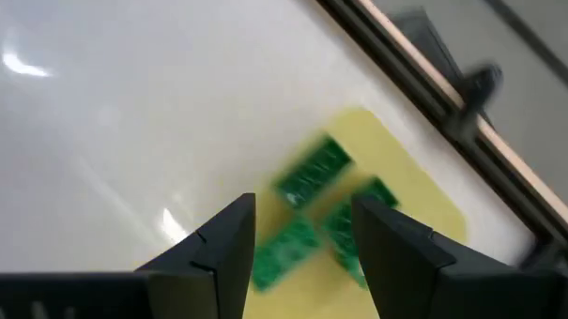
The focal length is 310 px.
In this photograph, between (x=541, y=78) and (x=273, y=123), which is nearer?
(x=273, y=123)

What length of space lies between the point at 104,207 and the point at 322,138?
190 millimetres

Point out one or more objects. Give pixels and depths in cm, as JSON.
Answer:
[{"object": "green blocks", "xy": [307, 174], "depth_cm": 21.4}]

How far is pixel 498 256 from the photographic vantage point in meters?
0.271

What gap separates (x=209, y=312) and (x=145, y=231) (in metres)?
0.217

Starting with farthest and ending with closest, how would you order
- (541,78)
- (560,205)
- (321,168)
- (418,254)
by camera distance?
(541,78), (560,205), (321,168), (418,254)

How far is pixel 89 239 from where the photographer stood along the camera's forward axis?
24.3 cm

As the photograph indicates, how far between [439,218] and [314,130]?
136 millimetres

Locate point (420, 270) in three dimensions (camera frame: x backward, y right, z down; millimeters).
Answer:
(-66, 30, 24)

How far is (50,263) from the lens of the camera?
23.8cm

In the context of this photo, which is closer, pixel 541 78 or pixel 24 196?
pixel 24 196

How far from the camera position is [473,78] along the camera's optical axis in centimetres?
27.1

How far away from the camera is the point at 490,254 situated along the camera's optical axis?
0.270 meters

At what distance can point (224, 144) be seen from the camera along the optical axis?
261 millimetres

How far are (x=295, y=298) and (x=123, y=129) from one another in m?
0.200

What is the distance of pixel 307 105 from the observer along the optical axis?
27.1 centimetres

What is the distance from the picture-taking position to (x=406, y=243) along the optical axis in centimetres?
7.1

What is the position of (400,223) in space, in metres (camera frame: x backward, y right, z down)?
(-0.080, 0.031, 0.017)
